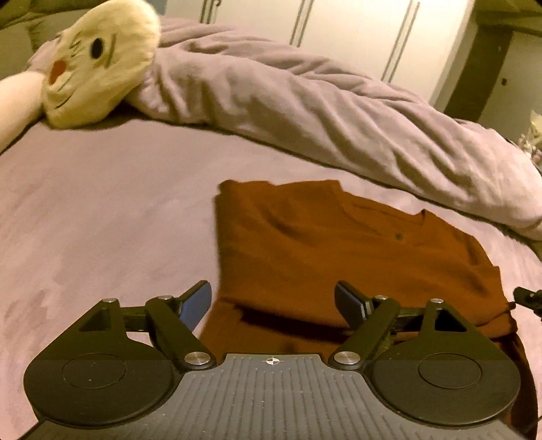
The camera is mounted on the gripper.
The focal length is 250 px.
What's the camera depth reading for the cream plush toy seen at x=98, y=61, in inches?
11.4 in.
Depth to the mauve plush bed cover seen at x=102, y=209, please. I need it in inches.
Looks like 9.7 in.
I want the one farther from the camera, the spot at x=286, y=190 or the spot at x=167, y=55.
the spot at x=167, y=55
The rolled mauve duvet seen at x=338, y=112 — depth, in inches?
Depth: 15.9 in.
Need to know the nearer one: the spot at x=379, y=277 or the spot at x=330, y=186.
The spot at x=379, y=277.
